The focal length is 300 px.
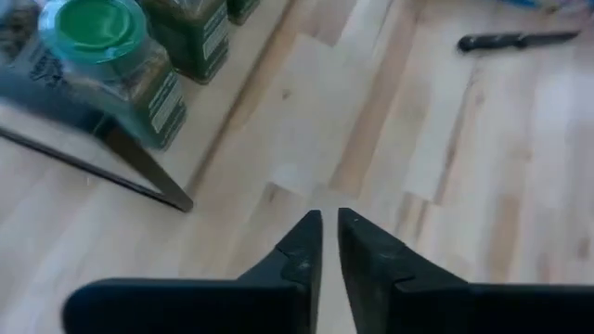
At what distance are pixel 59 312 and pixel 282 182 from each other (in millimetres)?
202

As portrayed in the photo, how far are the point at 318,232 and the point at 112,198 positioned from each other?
241 mm

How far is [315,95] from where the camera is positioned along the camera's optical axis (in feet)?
1.069

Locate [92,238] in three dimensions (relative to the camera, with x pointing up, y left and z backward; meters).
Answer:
(-0.057, 0.170, -0.245)

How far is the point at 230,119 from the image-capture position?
0.299m

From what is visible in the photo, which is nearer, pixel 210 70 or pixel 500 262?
pixel 210 70

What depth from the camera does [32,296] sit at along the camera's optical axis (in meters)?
0.227

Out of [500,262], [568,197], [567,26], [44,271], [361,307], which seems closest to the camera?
[361,307]

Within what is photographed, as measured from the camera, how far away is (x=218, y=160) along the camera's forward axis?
0.285 m

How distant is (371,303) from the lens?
0.227 ft

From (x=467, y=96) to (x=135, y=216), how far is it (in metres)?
0.386

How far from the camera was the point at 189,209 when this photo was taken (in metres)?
0.263

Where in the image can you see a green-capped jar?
[103,29]

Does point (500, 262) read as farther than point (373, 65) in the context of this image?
No

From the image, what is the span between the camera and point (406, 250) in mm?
72

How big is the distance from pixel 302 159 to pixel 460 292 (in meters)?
0.266

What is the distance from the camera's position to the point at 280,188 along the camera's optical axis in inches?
11.33

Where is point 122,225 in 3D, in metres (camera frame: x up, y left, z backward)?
(-0.048, 0.150, -0.252)
